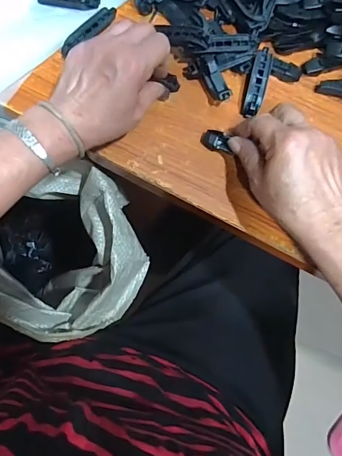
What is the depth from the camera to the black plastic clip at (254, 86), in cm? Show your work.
Opposite edges: (266, 47), (246, 118)
Actual size across the line of sight ≈ 7.8 cm
Size in the image = √((266 - 246)² + (118 - 47)²) = 74 px
Focal length ≈ 380 px
Distance = focal length × actual size / size in the image = 380 × 7.8 / 74 = 40.1 cm
